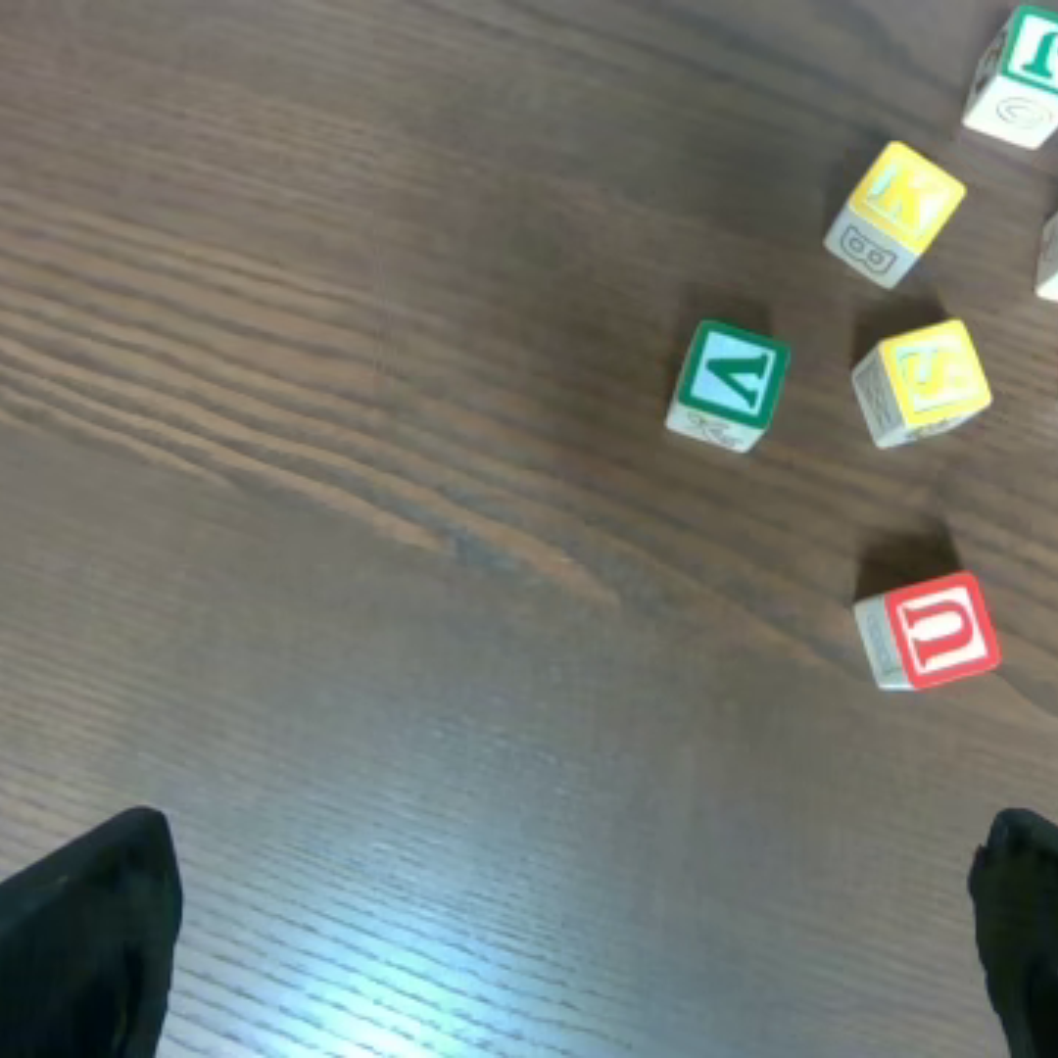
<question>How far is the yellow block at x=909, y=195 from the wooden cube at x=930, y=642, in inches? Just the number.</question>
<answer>5.7</answer>
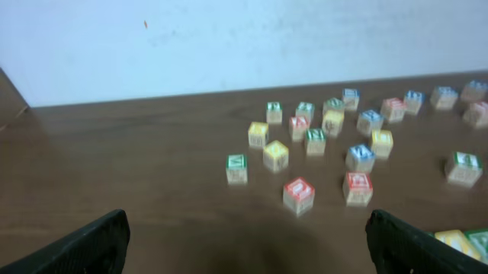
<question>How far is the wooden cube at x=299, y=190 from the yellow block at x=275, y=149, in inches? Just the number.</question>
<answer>3.3</answer>
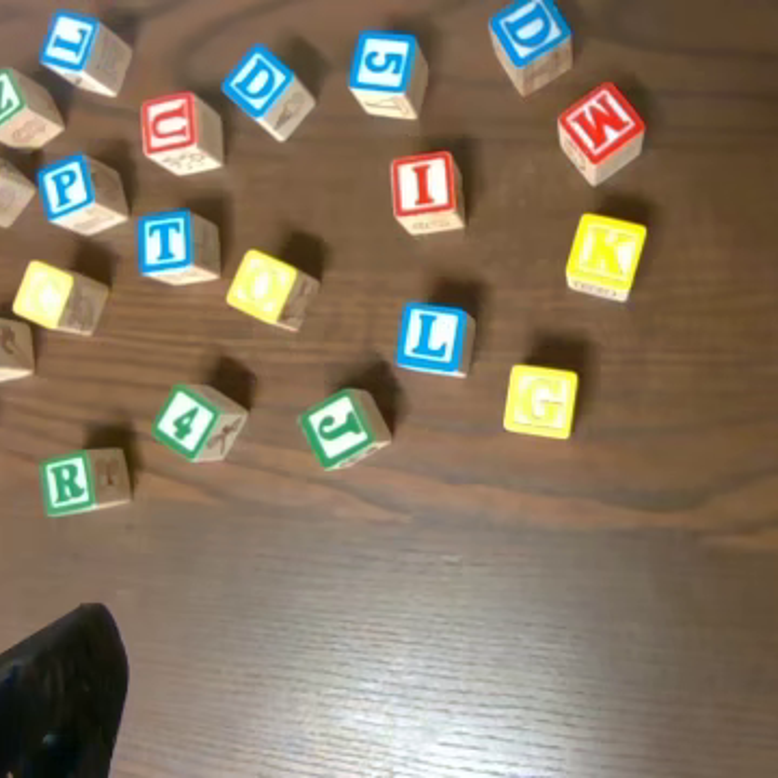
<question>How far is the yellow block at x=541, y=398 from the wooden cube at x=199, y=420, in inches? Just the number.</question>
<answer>6.7</answer>
